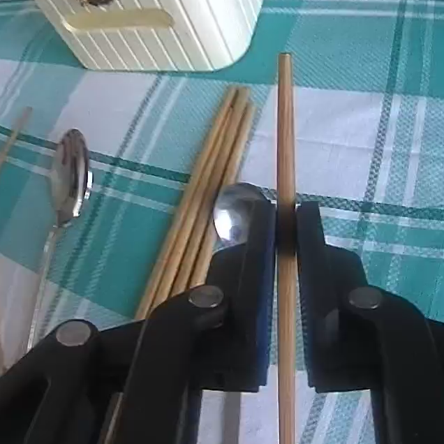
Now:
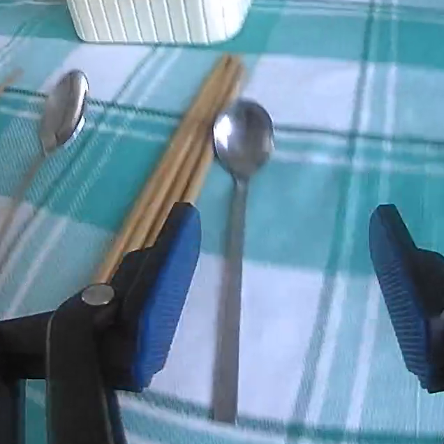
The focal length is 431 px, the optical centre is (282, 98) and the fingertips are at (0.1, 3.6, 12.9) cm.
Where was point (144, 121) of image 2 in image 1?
[149, 183]
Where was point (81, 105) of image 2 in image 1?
[83, 175]
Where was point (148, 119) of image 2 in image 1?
[153, 180]
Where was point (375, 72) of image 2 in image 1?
[400, 111]
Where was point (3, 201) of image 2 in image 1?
[30, 276]
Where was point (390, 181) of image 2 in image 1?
[401, 268]
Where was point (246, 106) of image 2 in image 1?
[244, 192]
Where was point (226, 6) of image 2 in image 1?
[224, 29]
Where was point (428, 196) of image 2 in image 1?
[441, 287]
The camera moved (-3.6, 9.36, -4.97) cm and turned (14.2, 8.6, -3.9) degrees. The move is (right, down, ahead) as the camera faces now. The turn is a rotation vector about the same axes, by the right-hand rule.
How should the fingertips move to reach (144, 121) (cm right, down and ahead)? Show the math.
Same point in image 1: (149, 183)
Lens distortion: small
With the camera's turn undone = (149, 183) rotated by (-14.2, -8.6, 3.9) degrees = (48, 299)
Parallax in y = 299 - 121 = 178 px
Pixels from centre = 299 - 98 = 201 px
Depth = (focal length · move down - pixels from centre · move ahead) / parallax = (431 · 9.36 - 201 · (-4.97)) / 178 = (4034.16 - (-998.97)) / 178 = 5033.13 / 178 = 28.3 cm
Right of the camera ≈ -9.4 cm
Down from the camera ≈ 1.5 cm
From the fingertips = (right, down, depth) - fingertips = (-9.4, 1.5, 28.3) - (0.1, 3.6, 12.9) = (-9.5, -2.1, 15.4) cm
Between the fingers? no
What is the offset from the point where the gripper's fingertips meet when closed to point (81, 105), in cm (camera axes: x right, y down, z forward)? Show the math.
Same point in image 1: (83, 175)
Lens distortion: large, but it has little effect on this depth
With the camera's turn undone = (83, 175) rotated by (-14.2, -8.6, 3.9) degrees = (-33, 287)
Parallax in y = 287 - 105 = 182 px
Pixels from centre = 287 - 98 = 189 px
Depth = (focal length · move down - pixels from centre · move ahead) / parallax = (431 · 9.36 - 189 · (-4.97)) / 182 = (4034.16 - (-939.33)) / 182 = 4973.49 / 182 = 27.3 cm
Right of the camera ≈ -13.8 cm
Down from the camera ≈ 0.5 cm
From the fingertips = (right, down, depth) - fingertips = (-13.8, 0.5, 27.3) - (0.1, 3.6, 12.9) = (-13.9, -3.1, 14.4) cm
Between the fingers? no
